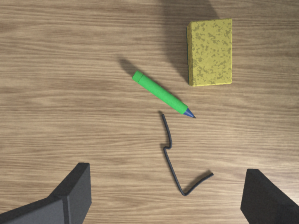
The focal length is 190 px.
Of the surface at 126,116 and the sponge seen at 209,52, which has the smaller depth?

Going with the sponge seen at 209,52.

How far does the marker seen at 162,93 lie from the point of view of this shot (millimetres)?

Its depth is about 298 millimetres.

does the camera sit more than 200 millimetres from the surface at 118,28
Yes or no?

yes

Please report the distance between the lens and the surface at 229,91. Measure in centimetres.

Close to 31.3 centimetres.

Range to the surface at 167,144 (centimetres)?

The camera is 33.2 centimetres from the surface at 167,144.

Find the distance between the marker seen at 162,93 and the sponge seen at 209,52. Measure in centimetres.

It's about 9.3 centimetres.

